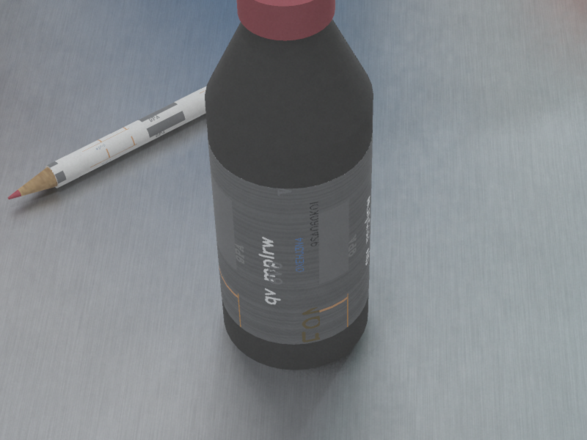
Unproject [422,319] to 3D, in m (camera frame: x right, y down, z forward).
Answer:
(0.048, 0.037, 0.559)

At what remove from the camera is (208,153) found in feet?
2.042

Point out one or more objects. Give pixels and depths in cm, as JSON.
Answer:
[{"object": "pen", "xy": [116, 144], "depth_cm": 61.5}]

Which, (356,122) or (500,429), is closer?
(356,122)

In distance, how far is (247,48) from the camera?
45.7cm

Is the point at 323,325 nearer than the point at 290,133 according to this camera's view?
No

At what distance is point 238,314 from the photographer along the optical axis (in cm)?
53.4

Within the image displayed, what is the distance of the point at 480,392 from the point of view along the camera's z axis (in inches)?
21.08

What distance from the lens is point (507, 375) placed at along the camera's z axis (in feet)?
1.773

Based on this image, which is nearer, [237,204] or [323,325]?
[237,204]

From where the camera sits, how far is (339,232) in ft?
1.633

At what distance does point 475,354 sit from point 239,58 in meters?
0.156

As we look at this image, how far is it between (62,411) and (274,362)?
0.256 ft

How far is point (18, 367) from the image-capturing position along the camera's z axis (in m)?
0.548

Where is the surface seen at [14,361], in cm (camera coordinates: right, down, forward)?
(-10.3, 5.2, 54.9)

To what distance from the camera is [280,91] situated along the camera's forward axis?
45.6cm

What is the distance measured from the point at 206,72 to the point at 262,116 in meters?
0.202

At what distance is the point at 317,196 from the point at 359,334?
0.289 ft
